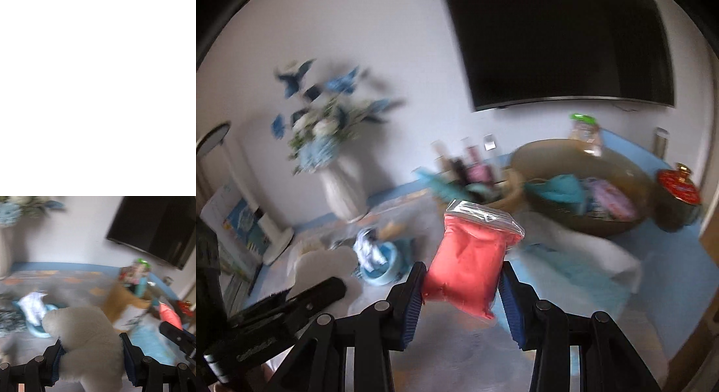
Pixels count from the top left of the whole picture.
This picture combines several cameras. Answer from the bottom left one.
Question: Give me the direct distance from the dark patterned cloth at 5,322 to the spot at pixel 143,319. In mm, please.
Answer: 271

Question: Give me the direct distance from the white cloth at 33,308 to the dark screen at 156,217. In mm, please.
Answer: 568

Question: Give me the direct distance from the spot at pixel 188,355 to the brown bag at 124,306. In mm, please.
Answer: 150

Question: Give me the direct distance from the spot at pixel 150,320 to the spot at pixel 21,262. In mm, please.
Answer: 451

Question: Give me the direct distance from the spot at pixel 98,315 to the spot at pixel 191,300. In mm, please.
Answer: 2315

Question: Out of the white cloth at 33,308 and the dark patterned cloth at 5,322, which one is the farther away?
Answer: white cloth

